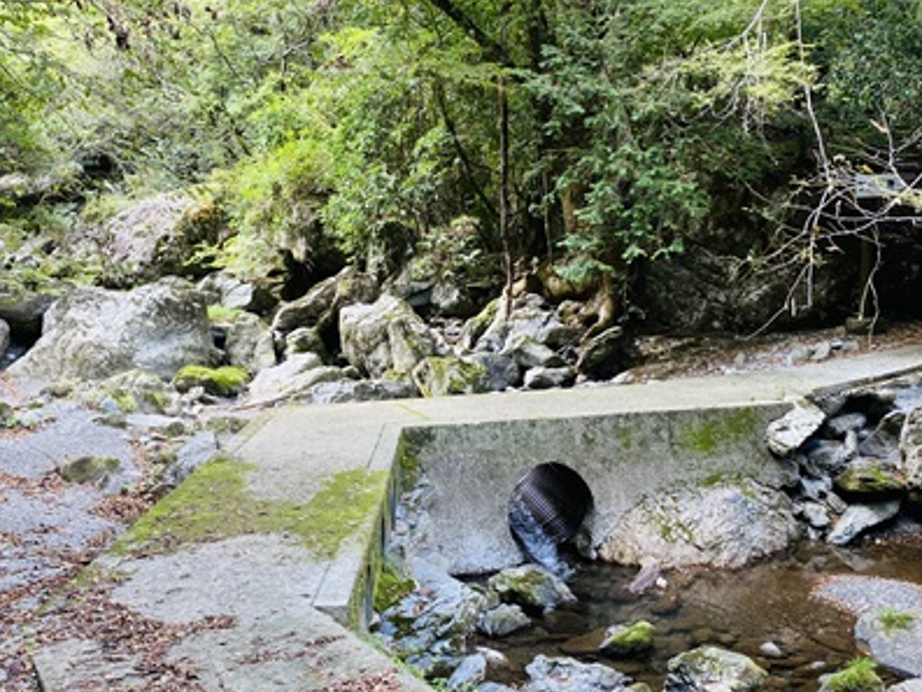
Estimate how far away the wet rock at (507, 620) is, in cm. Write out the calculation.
Opposite edges: (477, 631), (525, 613)
True size ≈ 35.5 cm
Size in pixels = √((525 - 477)² + (631 - 613)²) = 51 px
Focal length ≈ 840 px
Distance from the camera = focal length × true size / size in pixels = 840 × 35.5 / 51 = 584.7 cm
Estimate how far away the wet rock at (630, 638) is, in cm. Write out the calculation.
Opposite edges: (598, 646), (656, 634)
True size ≈ 38.4 cm
Size in pixels = √((656 - 598)² + (646 - 634)²) = 59 px
Distance from the camera = focal length × true size / size in pixels = 840 × 38.4 / 59 = 546.7 cm
